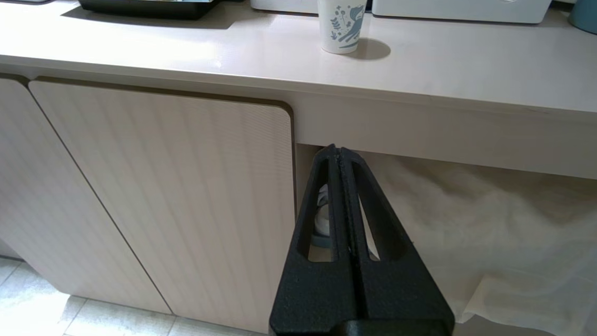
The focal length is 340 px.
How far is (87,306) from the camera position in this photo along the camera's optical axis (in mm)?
1136

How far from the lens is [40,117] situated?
565 mm

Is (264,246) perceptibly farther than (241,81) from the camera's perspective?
Yes

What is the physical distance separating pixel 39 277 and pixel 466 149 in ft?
4.67

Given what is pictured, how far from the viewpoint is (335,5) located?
0.44 meters

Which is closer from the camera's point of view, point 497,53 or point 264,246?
point 497,53

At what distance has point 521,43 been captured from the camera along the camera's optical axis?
50.9cm

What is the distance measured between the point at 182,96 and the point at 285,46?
0.539 ft

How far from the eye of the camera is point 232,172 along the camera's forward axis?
55.9cm

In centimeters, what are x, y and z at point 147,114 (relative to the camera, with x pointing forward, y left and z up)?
(51.1, 22.1, 7.9)

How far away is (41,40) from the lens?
0.53 metres

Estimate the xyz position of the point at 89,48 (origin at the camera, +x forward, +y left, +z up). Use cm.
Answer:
(50.8, 30.3, 17.3)

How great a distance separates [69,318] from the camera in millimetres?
1116

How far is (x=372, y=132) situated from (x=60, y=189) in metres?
0.63

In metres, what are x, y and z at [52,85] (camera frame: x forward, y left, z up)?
(0.512, 0.359, 0.120)

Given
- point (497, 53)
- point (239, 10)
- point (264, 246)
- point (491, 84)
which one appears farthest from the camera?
point (264, 246)

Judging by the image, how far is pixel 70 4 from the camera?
0.65 metres

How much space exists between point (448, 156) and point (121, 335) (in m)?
1.11

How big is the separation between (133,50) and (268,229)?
1.199 ft

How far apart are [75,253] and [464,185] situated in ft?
3.15

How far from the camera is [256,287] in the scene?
32.43 inches

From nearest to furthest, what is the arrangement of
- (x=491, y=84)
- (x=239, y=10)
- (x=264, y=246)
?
(x=491, y=84) < (x=239, y=10) < (x=264, y=246)
